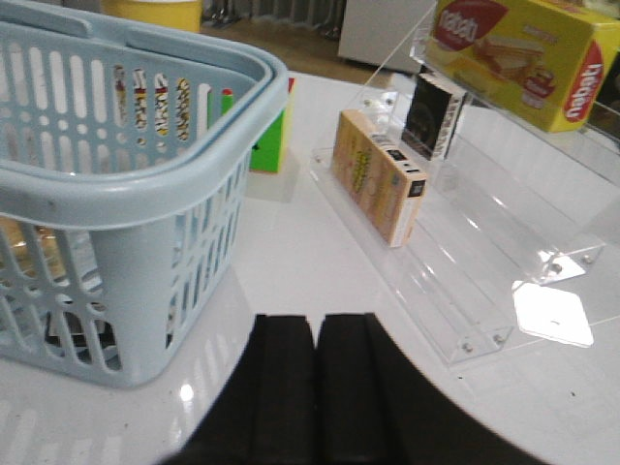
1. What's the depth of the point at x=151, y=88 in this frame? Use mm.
About 392 millimetres.
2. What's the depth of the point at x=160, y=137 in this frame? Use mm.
About 414 millimetres.
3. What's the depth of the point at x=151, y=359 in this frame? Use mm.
About 312 millimetres.
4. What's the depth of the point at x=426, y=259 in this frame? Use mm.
About 486 millimetres.
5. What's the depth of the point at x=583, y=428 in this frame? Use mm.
About 347 millimetres.
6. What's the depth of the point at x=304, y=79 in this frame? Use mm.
About 868 millimetres.
